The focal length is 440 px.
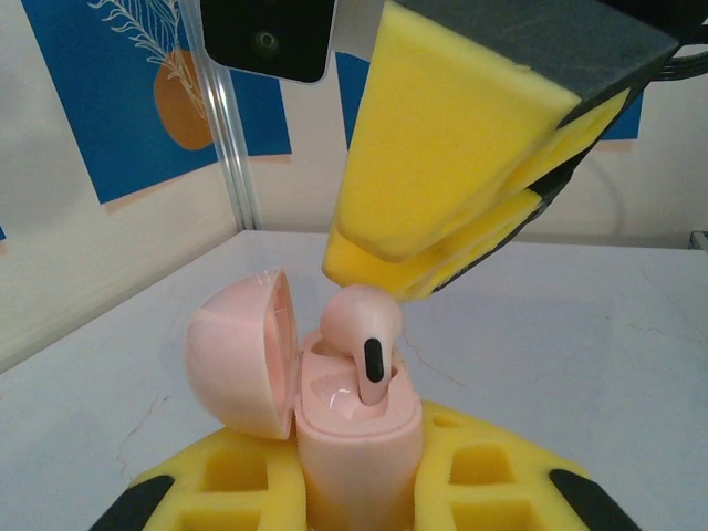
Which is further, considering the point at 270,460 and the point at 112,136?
the point at 112,136

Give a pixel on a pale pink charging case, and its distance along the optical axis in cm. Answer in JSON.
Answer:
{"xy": [356, 443], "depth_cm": 6.2}

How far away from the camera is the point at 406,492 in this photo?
67 mm

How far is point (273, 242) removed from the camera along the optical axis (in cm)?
74.1

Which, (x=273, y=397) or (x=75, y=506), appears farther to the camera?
(x=75, y=506)

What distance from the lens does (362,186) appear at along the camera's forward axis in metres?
0.073

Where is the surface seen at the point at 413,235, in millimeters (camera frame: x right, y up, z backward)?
(10, 5, -72)

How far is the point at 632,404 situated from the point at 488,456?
32.1 centimetres

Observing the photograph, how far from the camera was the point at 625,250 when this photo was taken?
54.8 cm

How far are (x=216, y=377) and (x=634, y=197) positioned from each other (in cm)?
66.5

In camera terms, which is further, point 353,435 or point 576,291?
point 576,291

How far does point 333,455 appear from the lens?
0.205 ft

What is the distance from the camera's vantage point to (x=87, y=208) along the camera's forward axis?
585 millimetres

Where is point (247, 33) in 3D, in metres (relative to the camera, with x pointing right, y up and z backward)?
(-0.034, 0.073, -0.137)

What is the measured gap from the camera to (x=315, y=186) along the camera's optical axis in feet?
2.571

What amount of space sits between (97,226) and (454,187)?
2.128 feet

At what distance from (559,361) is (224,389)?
1.230ft

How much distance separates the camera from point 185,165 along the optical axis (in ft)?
2.401
